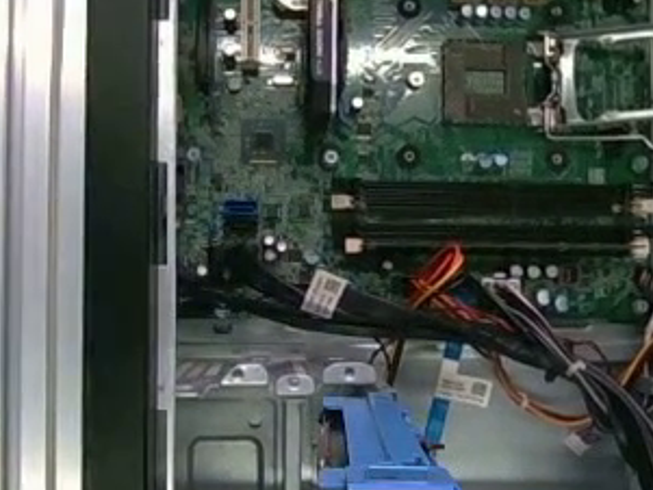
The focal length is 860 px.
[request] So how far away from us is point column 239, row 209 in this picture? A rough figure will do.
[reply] 41 cm.
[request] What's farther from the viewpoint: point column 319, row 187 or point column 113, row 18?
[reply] Point column 319, row 187.
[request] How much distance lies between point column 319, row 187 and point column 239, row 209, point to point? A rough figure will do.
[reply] 4 cm.
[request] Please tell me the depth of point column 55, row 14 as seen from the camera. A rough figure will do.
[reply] 44 cm.
